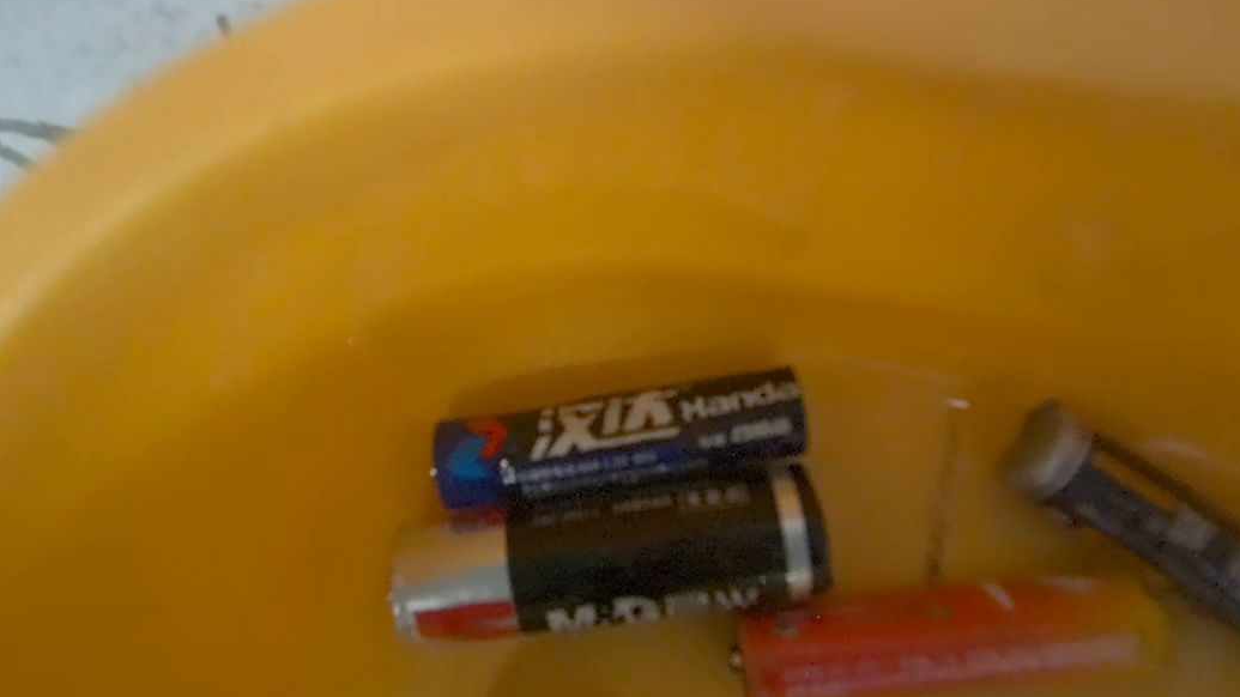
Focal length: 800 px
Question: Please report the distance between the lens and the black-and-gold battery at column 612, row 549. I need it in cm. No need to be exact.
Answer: 9 cm

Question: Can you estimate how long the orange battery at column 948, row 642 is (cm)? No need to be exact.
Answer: 4 cm

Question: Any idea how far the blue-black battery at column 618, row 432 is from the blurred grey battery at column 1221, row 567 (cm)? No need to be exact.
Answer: 7 cm

